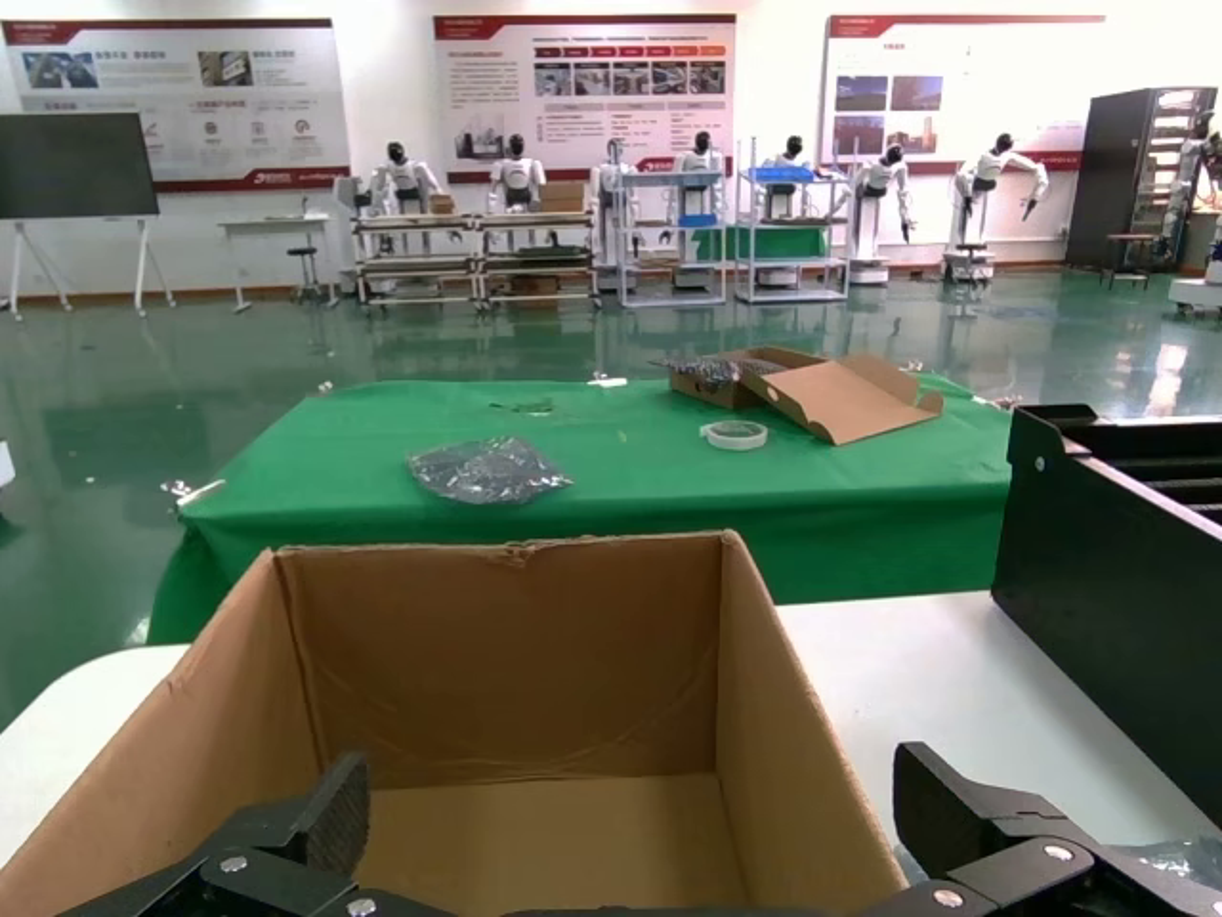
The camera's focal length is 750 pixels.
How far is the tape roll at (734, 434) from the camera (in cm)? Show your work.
Actual span ≈ 9.0 cm
Edges: (701, 436), (766, 436)
Span in pixels = 766 - 701 = 65 px
Distance = focal length × actual span / span in pixels = 750 × 9.0 / 65 = 103.8 cm
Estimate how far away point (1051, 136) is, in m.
7.156
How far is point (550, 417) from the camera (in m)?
1.189
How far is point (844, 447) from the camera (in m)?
1.037
